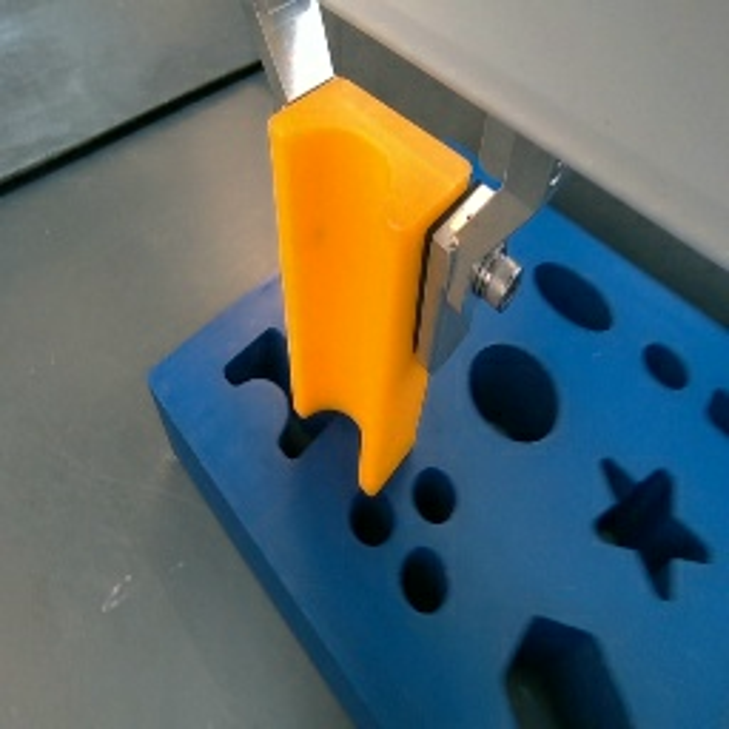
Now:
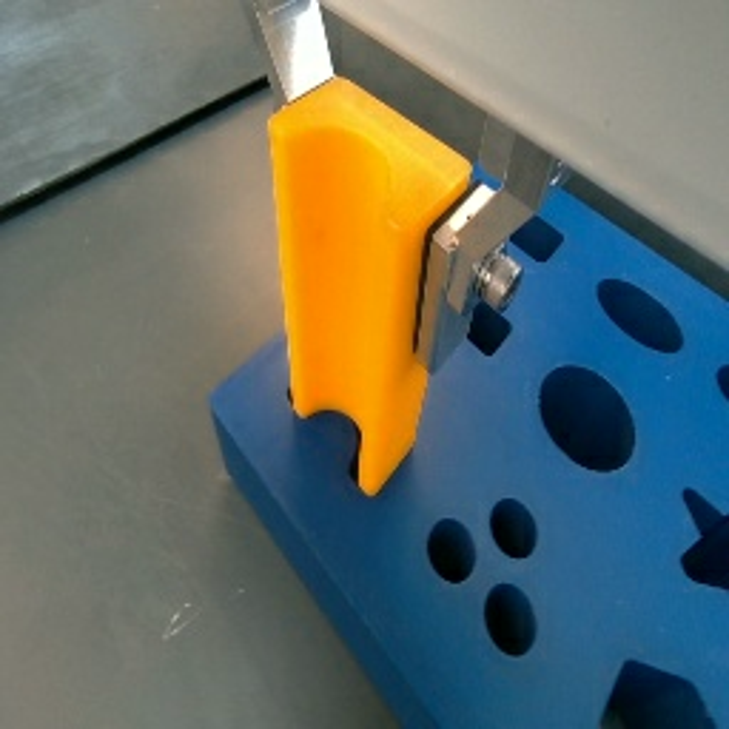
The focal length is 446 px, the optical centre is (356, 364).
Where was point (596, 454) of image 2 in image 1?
[531, 430]
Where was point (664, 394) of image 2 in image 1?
[591, 370]
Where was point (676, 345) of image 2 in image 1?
[606, 325]
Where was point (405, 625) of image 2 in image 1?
[322, 585]
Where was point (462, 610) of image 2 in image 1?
[379, 572]
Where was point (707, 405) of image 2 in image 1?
[631, 380]
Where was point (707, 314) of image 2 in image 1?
[638, 295]
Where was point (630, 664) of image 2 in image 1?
[540, 621]
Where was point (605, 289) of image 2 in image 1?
[541, 272]
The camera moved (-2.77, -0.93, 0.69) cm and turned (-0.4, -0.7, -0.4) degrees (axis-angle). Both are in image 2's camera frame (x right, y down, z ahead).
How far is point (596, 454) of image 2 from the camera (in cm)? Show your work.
Match in image 1: (531, 430)
Lens distortion: small, but non-square pixels can throw off triangulation
Depth ≈ 22.6 cm
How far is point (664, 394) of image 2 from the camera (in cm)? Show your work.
Match in image 1: (591, 370)
Lens distortion: small
Without the rotation = (591, 370) rotated by (0.4, 0.7, 0.4) degrees = (598, 369)
Parallax in x = 598 - 664 = -66 px
Pixels from centre = 598 - 356 = 242 px
Depth = (focal length · move right - pixels from centre · move ahead) / parallax = (446 · (-2.77) - 242 · 0.69) / (-66) = (-1235.42 - 166.98) / (-66) = -1402.4 / (-66) = 21.2 cm
